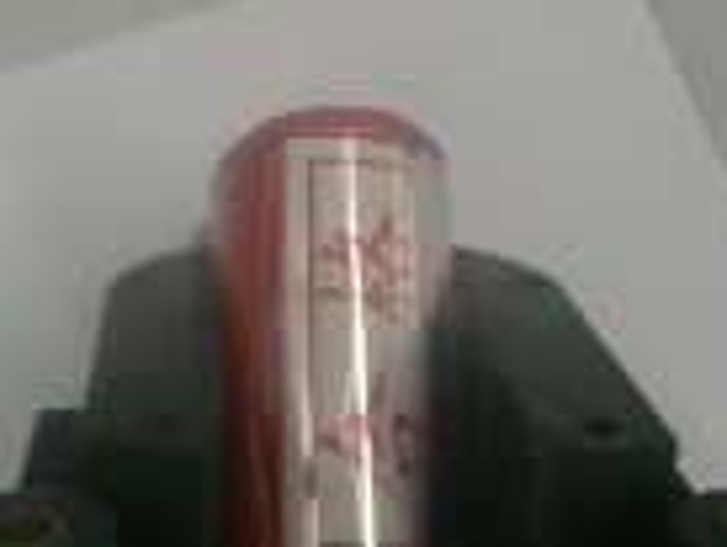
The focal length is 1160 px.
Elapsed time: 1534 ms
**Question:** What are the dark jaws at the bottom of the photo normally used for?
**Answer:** Gripping and holding objects.

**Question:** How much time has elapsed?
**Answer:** The elapsed time is 1534 ms.

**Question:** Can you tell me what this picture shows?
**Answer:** A blurry close-up shows a red and white cylinder with red Chinese characters between two dark gripper jaws, over a pale surface.

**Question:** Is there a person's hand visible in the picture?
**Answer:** No, there is no hand in view.

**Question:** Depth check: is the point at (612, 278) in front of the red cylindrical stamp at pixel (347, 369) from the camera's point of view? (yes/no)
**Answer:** no

